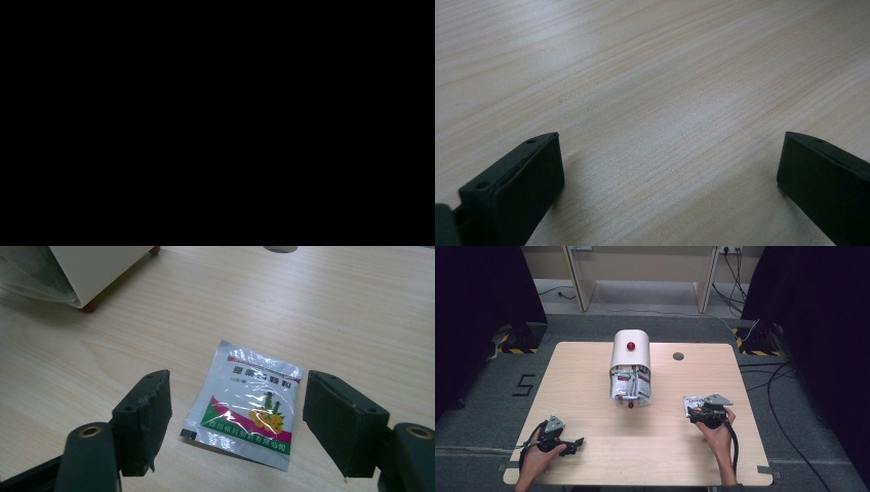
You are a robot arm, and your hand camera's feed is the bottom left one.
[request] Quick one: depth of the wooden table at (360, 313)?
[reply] Looks like 22.3 cm.
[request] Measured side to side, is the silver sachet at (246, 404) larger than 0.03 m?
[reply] Yes.
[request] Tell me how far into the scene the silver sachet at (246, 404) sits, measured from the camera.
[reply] Looks like 15.1 cm.
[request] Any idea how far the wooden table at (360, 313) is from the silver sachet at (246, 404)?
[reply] My estimate is 16.5 cm.
